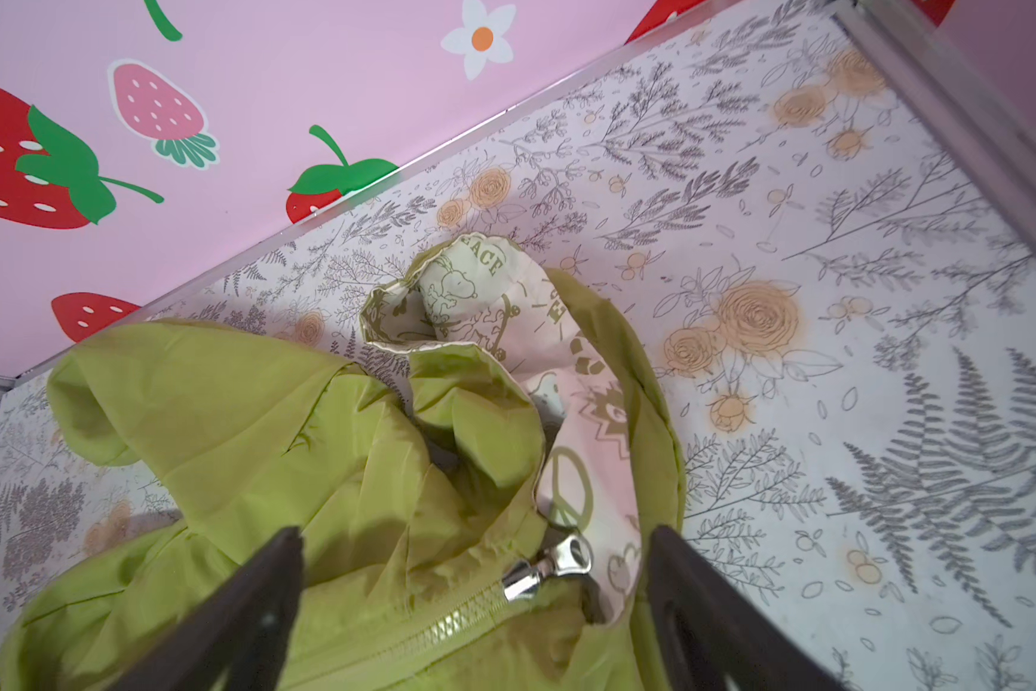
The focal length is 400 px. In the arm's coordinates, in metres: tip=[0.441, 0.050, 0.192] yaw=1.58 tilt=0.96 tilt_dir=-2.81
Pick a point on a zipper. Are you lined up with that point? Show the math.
Zipper: at (491, 602)
Going straight down, the gripper lands at: (559, 537)
Offset right in the image ≈ -0.032 m
Offset up in the image ≈ -0.025 m
Image right, in the arm's axes = (cos(yaw), sin(yaw)) = (cos(1.58), sin(1.58)) = (-0.009, 1.000)
Image up, in the arm's axes = (-sin(yaw), cos(yaw)) = (-1.000, -0.009)
Move = offset right × image right + offset up × image up = -0.032 × (-0.009, 1.000) + (-0.025) × (-1.000, -0.009) = (0.025, -0.032) m
Goal = tip + move = (0.441, 0.050) + (0.025, -0.032) = (0.466, 0.018) m
Distance to move = √(0.025² + (-0.032)²) = 0.041 m
Lined up (within 0.02 m)? 0.041 ≥ 0.02, so no
